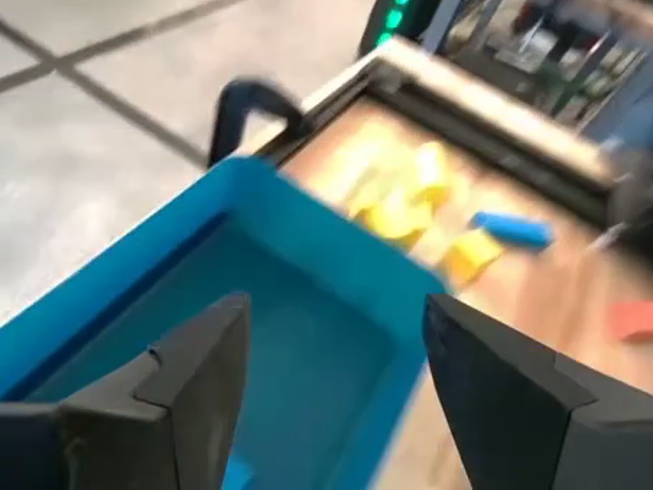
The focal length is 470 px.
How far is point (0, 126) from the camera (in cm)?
149.6
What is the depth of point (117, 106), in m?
1.721
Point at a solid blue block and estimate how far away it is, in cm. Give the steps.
Location: (516, 230)
Opposite edges: (471, 220), (553, 239)
Size in the image = sqrt((553 - 471)^2 + (239 - 220)^2) = 84 px
Real size: about 8.4 cm
Distance from the camera = focal length * real size / size in the image = 470 * 8.4 / 84 = 47.0 cm
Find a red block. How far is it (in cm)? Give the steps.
Location: (643, 318)
Opposite edges: (646, 300), (648, 339)
Size in the image = sqrt((648 - 646)^2 + (339 - 300)^2) = 39 px
Real size: about 3.7 cm
Distance from the camera = focal length * real size / size in the image = 470 * 3.7 / 39 = 44.6 cm
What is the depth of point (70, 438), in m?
0.036
